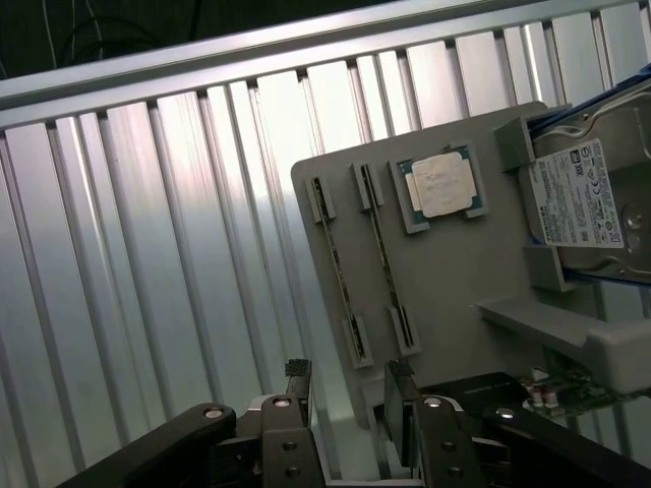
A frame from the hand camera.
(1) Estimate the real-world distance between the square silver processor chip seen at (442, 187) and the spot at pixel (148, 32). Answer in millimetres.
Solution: 1189
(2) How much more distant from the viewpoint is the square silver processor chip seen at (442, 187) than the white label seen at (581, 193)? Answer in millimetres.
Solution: 58
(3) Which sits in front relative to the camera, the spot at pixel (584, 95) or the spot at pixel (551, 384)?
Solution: spot at pixel (551, 384)
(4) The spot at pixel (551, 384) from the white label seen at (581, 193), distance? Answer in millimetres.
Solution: 125
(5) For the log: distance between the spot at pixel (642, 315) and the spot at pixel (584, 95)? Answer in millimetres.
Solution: 186
